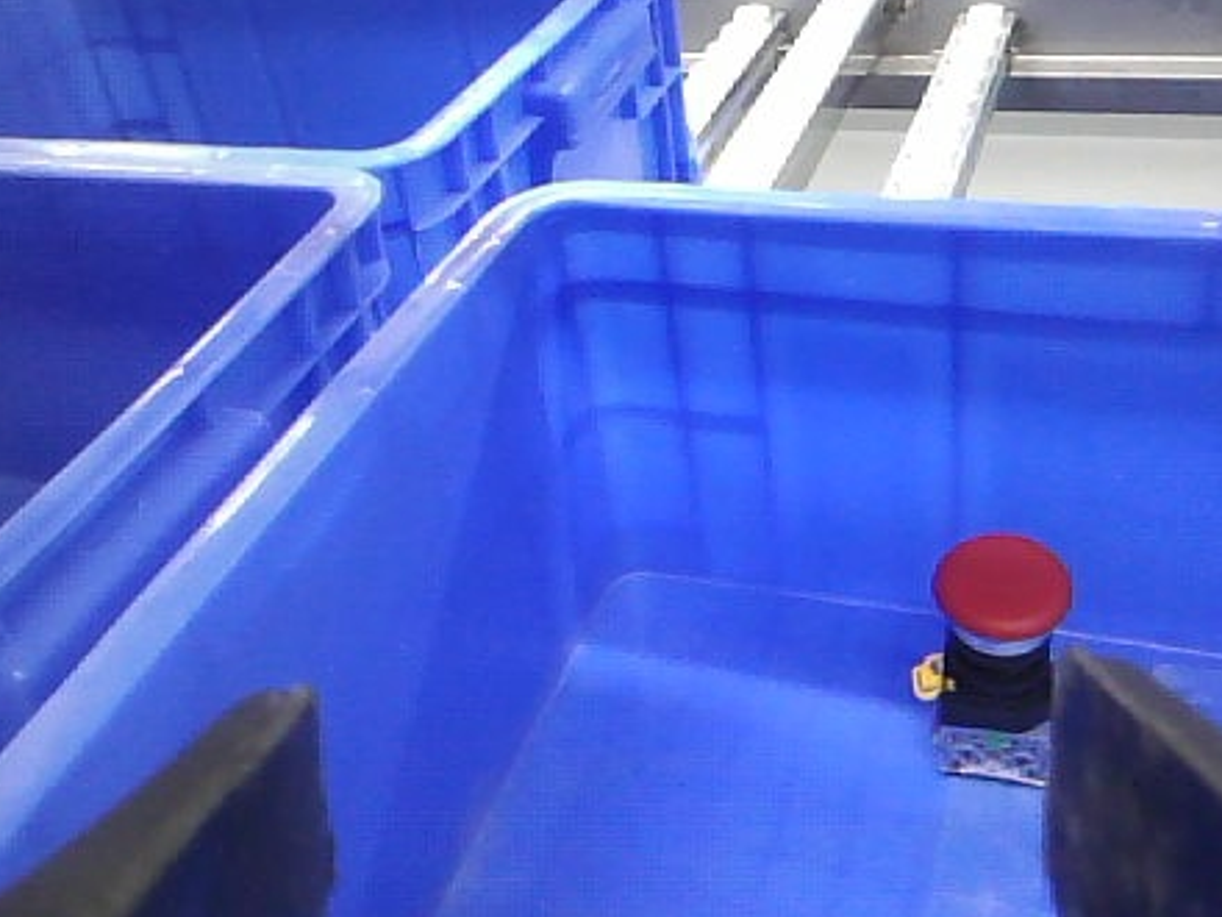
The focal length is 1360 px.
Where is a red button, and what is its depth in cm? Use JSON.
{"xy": [1003, 584], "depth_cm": 37.6}
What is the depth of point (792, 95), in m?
0.822
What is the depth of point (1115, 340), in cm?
38.3
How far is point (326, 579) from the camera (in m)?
0.330
